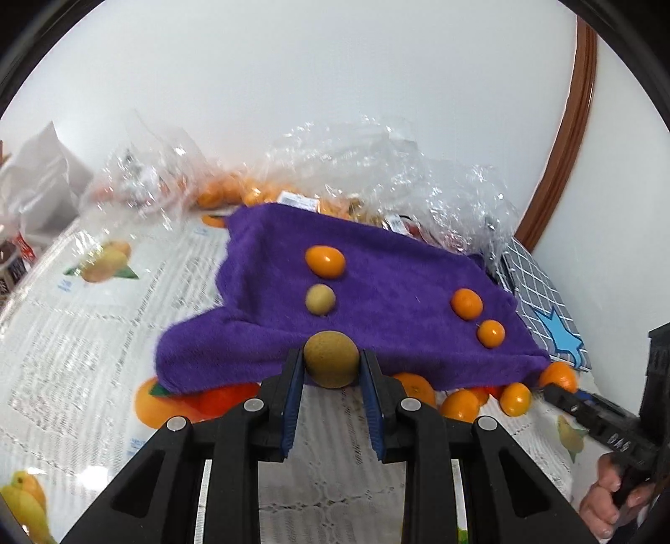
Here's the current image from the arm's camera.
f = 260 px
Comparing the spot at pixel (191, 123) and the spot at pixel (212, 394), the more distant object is the spot at pixel (191, 123).
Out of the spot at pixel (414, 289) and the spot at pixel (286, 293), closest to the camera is the spot at pixel (286, 293).
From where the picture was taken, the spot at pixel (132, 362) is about 12.6 cm away.
